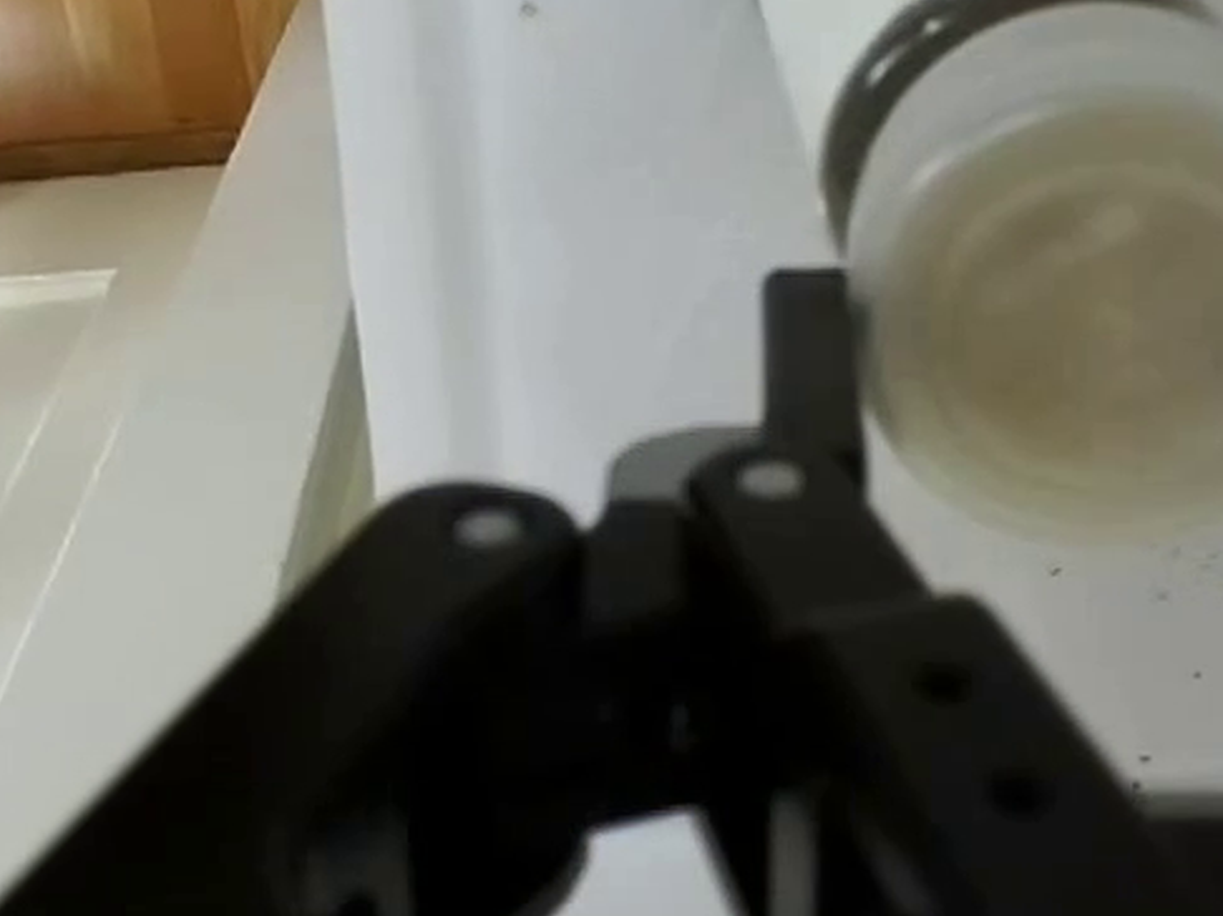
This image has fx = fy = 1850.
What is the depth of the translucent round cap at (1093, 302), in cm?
16.4
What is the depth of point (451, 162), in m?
0.275
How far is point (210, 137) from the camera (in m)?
1.334
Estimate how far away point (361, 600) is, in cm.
11.0
